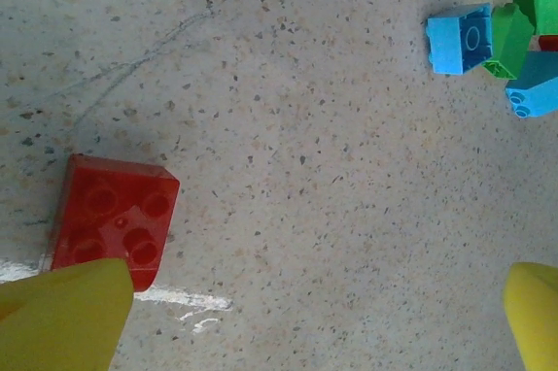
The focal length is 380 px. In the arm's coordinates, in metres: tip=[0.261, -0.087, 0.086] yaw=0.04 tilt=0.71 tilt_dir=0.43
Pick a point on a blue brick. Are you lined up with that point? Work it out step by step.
Blue brick: pixel (459, 32)
Going straight down, the gripper lands at: (198, 193)
Error right in the image ≈ 0.134 m
Error up in the image ≈ 0.066 m
Image right, in the arm's axes = (cos(yaw), sin(yaw)) = (cos(0.04), sin(0.04)) = (0.999, 0.040)
Image up, in the arm's axes = (-sin(yaw), cos(yaw)) = (-0.040, 0.999)
Move = error right · image right + error up · image up = 0.134 · (0.999, 0.040) + 0.066 · (-0.040, 0.999) = (0.131, 0.071) m
New position = tip + move = (0.261, -0.087) + (0.131, 0.071) = (0.392, -0.016) m
Distance to move = √(0.131² + 0.071²) = 0.149 m
Lined up (within 0.02 m)? 0.149 ≥ 0.02, so no
